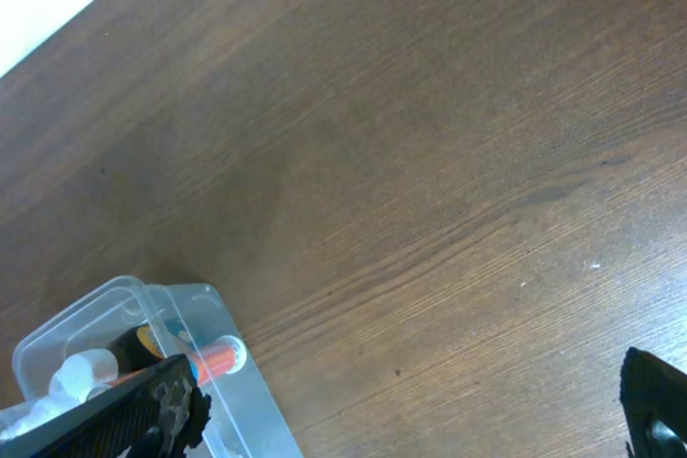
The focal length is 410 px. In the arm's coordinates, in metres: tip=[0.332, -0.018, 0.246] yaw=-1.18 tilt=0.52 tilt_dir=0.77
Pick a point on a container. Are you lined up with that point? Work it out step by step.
Container: at (247, 431)
Where the gripper would land: (457, 284)
Offset right in the picture ~ -0.162 m
Offset up in the picture ~ -0.117 m
Picture right, in the arm's axes = (cos(yaw), sin(yaw)) = (cos(-1.18), sin(-1.18)) = (0.381, -0.925)
Picture up, in the arm's axes = (-sin(yaw), cos(yaw)) = (0.925, 0.381)
Move = offset right * picture right + offset up * picture up = -0.162 * (0.381, -0.925) + (-0.117) * (0.925, 0.381) = (-0.170, 0.105) m
New position = tip + move = (0.332, -0.018) + (-0.170, 0.105) = (0.162, 0.087) m
Length of the move = sqrt((-0.170)**2 + 0.105**2) = 0.200 m
Lined up (within 0.02 m)? 0.200 >= 0.02, so no
